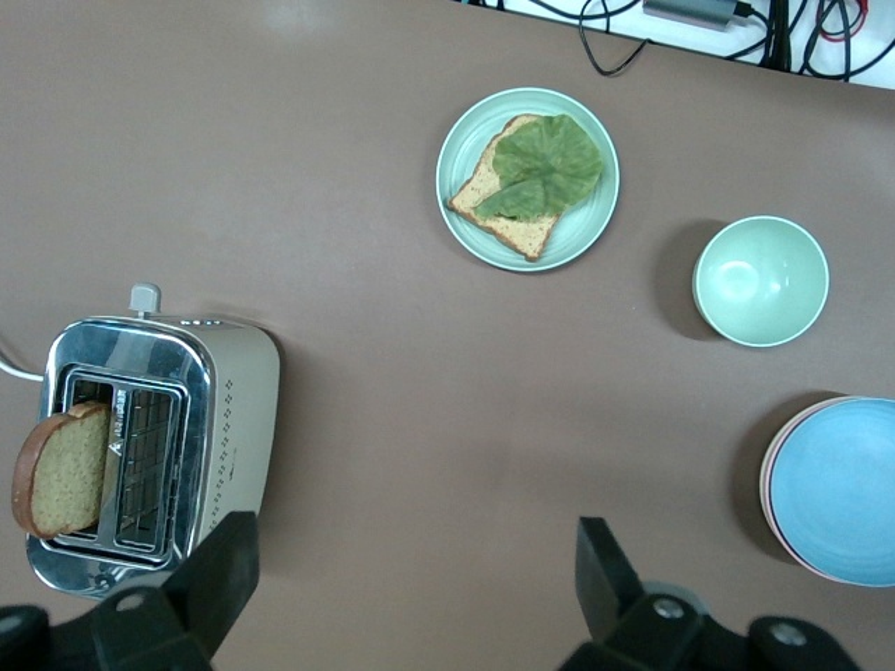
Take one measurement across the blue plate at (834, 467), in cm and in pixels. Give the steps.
Actual size: about 18.6 cm
Edges: (832, 406), (832, 578)
Size in pixels = 578 - 406 = 172 px
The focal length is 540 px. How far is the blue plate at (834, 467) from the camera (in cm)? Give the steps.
Distance = focal length * actual size / size in pixels = 540 * 18.6 / 172 = 58.4 cm
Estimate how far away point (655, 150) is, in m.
0.607
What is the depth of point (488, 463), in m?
0.628
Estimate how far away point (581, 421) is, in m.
0.621
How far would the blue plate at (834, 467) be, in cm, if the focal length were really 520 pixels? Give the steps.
Distance = focal length * actual size / size in pixels = 520 * 18.6 / 172 = 56.2 cm
